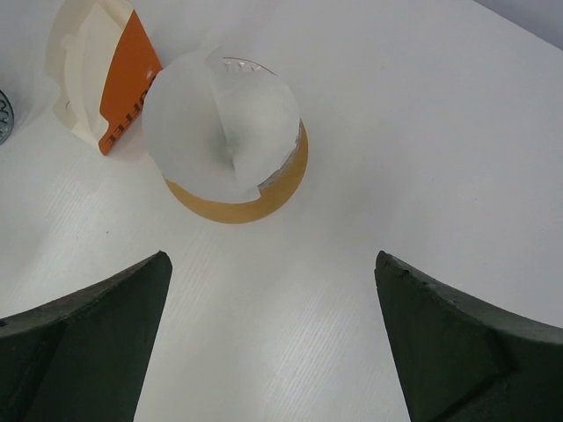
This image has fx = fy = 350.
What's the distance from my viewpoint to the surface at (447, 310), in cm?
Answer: Roughly 8.7 cm.
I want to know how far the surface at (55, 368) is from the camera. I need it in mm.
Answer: Roughly 71 mm.
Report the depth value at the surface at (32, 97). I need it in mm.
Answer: Roughly 413 mm.
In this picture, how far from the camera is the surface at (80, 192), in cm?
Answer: Roughly 40.5 cm.
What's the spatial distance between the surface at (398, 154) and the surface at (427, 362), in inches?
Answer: Roughly 14.6 in.
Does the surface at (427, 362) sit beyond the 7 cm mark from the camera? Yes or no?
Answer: Yes.
